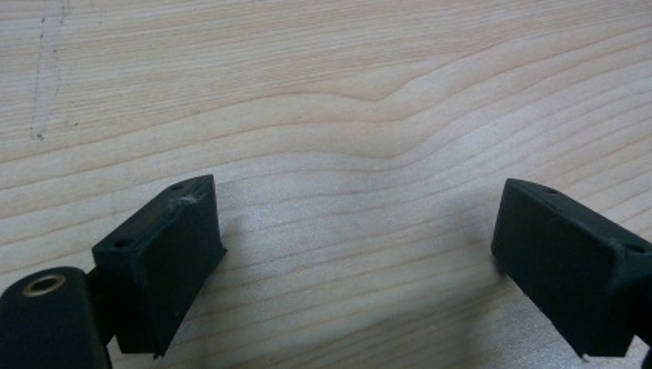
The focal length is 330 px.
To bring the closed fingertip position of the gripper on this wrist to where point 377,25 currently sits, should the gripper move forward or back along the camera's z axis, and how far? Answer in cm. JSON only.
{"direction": "forward", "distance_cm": 3.1}

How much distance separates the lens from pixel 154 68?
0.132m

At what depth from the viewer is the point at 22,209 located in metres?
0.105

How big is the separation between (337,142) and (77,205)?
88 mm

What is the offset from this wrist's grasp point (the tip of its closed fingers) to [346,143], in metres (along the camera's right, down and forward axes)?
(-0.002, -0.022, 0.005)

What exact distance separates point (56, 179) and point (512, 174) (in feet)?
0.504

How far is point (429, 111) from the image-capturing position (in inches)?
4.90

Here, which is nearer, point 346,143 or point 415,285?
point 415,285

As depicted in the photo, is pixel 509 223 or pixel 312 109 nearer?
pixel 509 223

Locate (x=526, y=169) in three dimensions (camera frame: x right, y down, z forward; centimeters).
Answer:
(6.9, -0.5, 11.4)

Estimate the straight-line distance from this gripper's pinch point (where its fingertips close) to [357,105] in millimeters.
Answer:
39

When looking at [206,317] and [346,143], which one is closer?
[206,317]

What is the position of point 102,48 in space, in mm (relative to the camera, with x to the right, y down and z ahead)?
(-93, -56, 137)

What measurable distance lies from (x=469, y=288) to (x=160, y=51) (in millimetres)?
144

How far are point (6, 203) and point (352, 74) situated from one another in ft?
0.413

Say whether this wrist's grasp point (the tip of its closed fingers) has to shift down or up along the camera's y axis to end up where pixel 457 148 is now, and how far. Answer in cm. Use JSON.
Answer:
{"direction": "up", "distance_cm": 2.0}

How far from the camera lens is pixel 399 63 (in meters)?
0.135

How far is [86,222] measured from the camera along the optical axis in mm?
104

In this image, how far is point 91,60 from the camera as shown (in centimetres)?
13.4

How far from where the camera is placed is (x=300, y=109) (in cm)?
12.4

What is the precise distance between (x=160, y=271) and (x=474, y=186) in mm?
96

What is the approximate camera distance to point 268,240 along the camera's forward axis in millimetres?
103

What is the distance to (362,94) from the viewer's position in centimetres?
12.8

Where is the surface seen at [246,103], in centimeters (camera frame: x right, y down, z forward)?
(-3.0, -3.0, 12.5)
